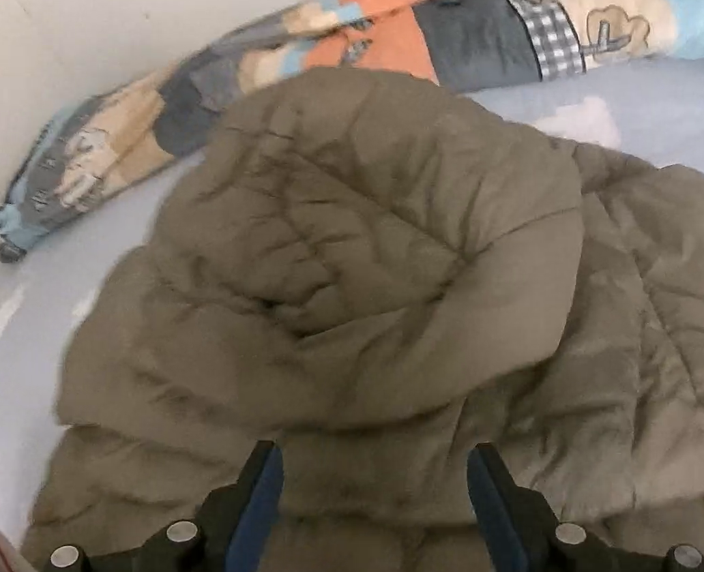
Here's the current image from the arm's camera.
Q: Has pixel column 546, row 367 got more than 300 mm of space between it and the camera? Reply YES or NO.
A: NO.
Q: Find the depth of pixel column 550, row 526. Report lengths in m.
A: 0.07 m.
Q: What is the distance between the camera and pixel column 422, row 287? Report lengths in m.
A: 0.17 m.
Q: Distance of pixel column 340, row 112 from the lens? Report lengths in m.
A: 0.23 m.
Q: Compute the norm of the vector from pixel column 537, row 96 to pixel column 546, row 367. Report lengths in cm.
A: 37 cm.
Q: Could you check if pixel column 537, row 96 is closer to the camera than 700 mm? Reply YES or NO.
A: YES.
